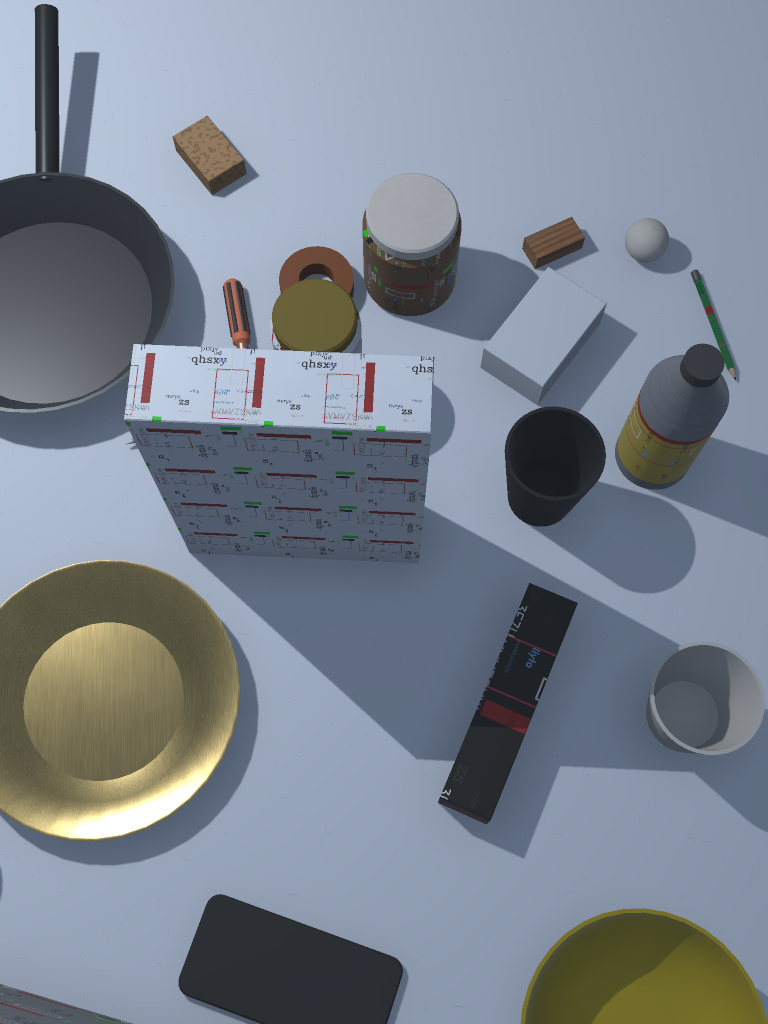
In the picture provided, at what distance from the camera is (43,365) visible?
1.106m

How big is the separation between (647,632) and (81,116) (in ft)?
2.390

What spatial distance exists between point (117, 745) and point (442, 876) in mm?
280

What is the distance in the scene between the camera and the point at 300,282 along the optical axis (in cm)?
100.1

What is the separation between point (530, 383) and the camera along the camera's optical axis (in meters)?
1.071

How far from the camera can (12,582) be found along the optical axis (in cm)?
104.4

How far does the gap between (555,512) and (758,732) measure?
244 millimetres

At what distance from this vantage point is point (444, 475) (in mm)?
1077

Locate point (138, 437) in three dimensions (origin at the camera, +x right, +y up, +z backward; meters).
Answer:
(-0.162, 0.049, -0.810)

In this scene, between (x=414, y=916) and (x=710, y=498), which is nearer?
(x=414, y=916)

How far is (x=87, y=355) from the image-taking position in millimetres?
1110

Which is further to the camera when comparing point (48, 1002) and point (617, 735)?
point (617, 735)

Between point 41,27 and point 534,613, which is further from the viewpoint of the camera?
point 41,27

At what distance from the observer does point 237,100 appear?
1.206 m

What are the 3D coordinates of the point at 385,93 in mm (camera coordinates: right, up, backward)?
(1, 411, -1209)

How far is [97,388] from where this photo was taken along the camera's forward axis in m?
1.099

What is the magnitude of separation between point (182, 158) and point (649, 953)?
0.820 meters

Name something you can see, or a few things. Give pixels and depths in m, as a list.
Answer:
- box [542,335]: 1.077 m
